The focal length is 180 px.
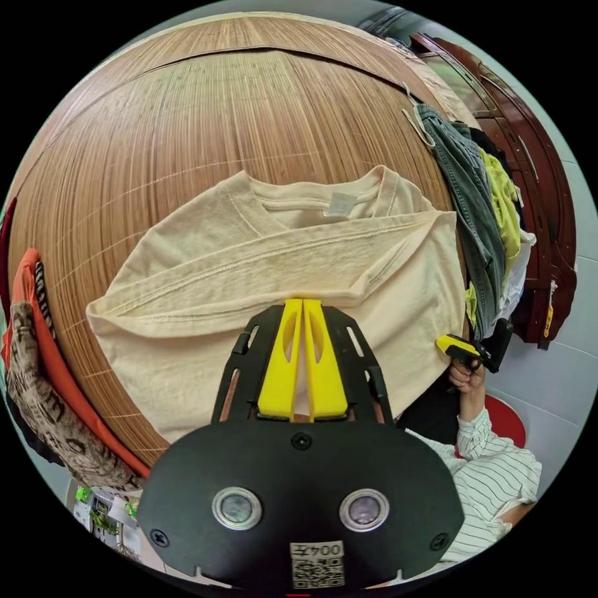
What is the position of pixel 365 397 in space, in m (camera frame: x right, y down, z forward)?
(0.027, 0.038, 0.064)

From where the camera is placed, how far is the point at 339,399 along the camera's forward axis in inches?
2.51

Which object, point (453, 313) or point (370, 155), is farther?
point (453, 313)

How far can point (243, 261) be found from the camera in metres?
0.176

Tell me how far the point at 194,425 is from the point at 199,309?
0.134 m

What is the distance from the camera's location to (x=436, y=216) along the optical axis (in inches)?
9.90

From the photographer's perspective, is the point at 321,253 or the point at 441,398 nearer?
the point at 321,253

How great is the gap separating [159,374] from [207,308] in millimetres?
92

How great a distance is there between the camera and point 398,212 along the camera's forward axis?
8.84 inches

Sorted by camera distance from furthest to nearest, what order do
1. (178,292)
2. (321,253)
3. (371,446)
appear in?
(321,253) → (178,292) → (371,446)

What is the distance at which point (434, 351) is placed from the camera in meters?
0.310

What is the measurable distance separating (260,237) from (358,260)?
0.393 ft

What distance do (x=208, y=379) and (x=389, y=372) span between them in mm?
275

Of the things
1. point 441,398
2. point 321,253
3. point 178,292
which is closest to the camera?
point 178,292

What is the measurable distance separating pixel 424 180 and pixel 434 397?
0.606m

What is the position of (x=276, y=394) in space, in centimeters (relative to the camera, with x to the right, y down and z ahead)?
(-1.0, 3.6, 6.5)

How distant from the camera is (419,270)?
252mm

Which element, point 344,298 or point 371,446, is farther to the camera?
point 344,298

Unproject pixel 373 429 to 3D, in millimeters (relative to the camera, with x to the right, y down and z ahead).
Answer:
(25, 42, 48)

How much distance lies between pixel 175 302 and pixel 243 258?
8.7 cm

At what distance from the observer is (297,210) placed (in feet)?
0.578

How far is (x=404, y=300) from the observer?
0.836 feet

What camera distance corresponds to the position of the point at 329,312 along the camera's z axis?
11.0cm
